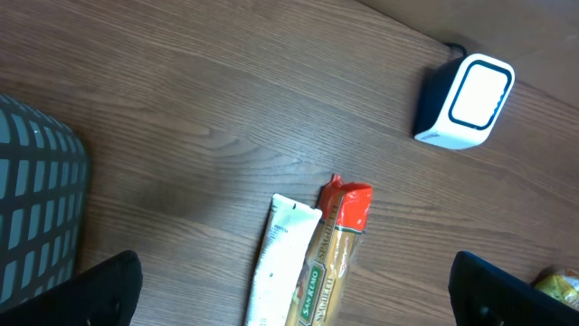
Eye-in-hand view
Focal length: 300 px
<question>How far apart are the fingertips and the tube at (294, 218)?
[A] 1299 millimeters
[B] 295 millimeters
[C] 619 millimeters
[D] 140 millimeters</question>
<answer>[B] 295 millimeters</answer>
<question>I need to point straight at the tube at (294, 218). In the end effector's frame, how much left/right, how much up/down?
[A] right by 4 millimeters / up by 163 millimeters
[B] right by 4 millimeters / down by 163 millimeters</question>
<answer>[B] right by 4 millimeters / down by 163 millimeters</answer>
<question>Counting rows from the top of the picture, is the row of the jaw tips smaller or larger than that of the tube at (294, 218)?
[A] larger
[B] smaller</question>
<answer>[A] larger</answer>
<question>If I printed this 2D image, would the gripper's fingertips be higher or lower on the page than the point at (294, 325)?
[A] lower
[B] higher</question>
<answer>[B] higher</answer>
